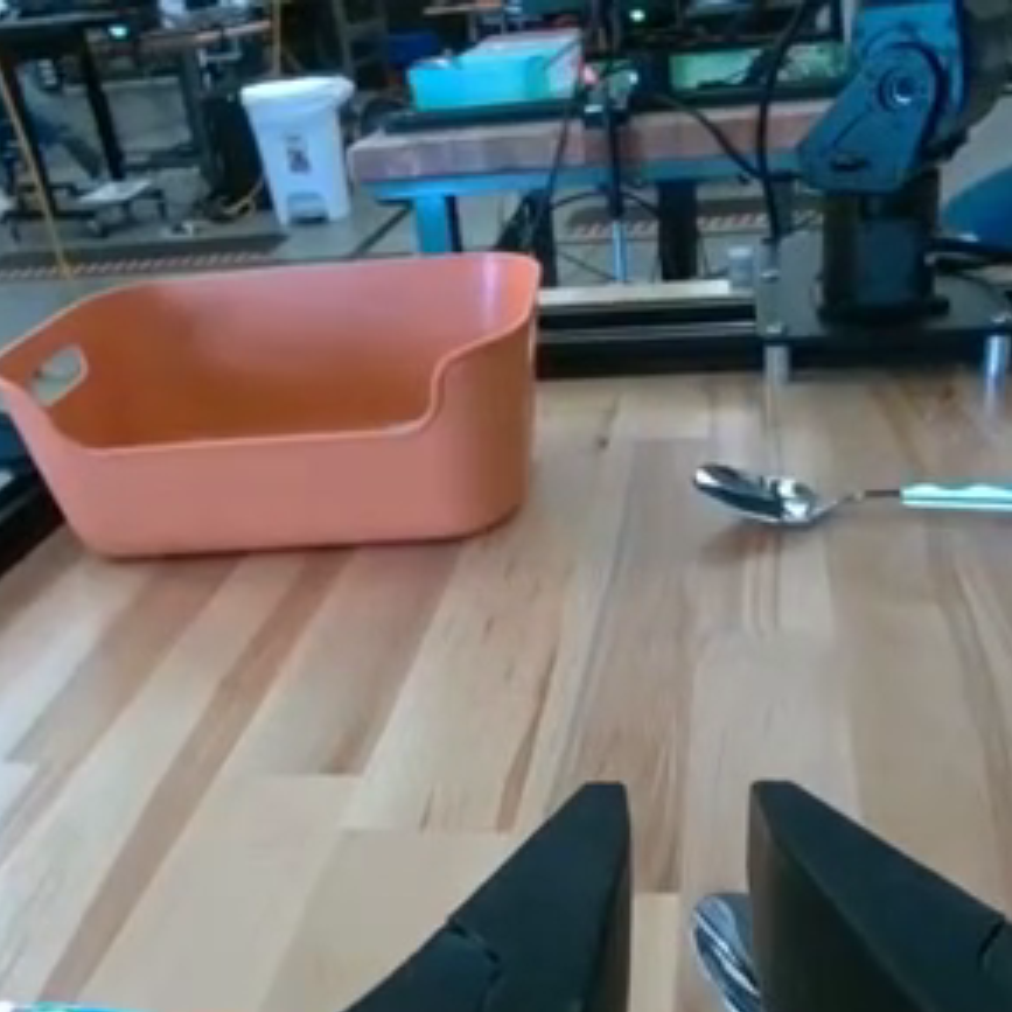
Operator: Determine whether the orange bin is wider than 9.9 cm.
Robot: Yes.
